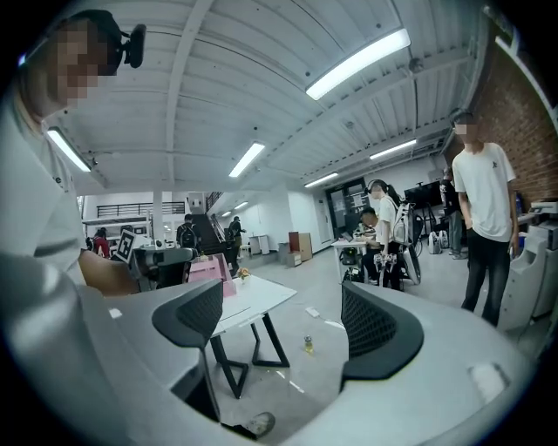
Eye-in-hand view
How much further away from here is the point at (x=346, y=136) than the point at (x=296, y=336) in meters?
1.33 m.
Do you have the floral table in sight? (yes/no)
No.
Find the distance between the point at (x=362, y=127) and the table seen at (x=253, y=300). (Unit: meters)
3.28 m.
